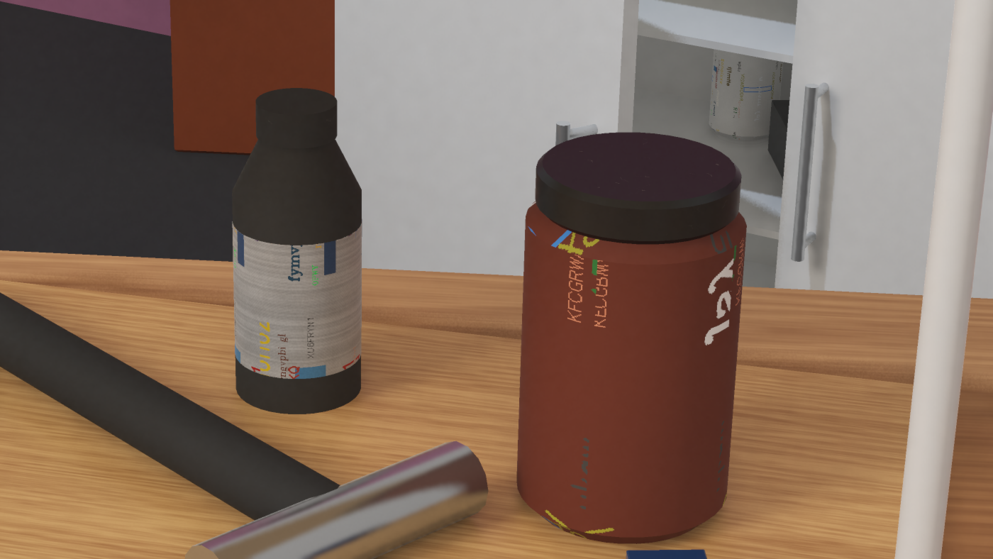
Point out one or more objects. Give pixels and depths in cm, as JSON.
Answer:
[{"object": "jar", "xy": [630, 335], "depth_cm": 77.9}]

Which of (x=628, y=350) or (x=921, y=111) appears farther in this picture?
(x=921, y=111)

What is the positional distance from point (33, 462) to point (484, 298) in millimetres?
242

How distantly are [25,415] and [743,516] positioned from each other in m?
0.272

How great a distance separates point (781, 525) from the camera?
83.2 centimetres

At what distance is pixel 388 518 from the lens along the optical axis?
79.1 cm

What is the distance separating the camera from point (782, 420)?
90.6 centimetres

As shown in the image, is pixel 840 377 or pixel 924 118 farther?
pixel 924 118

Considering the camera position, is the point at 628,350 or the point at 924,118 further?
the point at 924,118

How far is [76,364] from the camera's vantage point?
88.1 cm

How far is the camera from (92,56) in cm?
339.7

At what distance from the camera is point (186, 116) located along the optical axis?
3.031m

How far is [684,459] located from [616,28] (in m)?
1.005

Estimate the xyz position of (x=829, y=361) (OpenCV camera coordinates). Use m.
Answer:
(0.137, 0.034, 0.980)

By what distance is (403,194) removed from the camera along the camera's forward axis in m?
2.099

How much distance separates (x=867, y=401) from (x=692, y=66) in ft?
4.637

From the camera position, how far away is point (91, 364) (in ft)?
2.881

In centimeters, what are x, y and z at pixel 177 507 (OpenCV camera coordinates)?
(-11.2, 8.0, 83.2)
